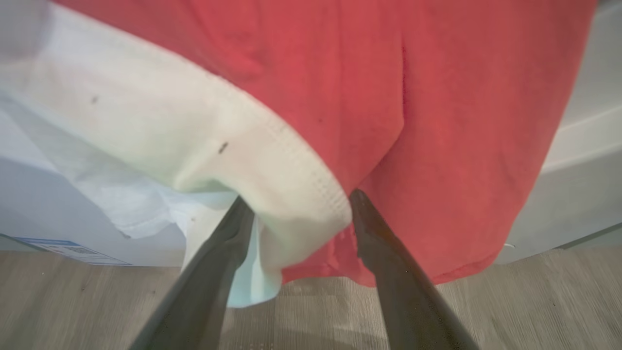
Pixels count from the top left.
The spot at pixel (x=549, y=330) lies at roughly 0.328 meters from the camera.
As the crow flies, the spot at pixel (x=483, y=337) to the spot at pixel (x=256, y=336) is 0.318 meters.
The depth at the spot at pixel (x=346, y=285) is 0.362 meters.
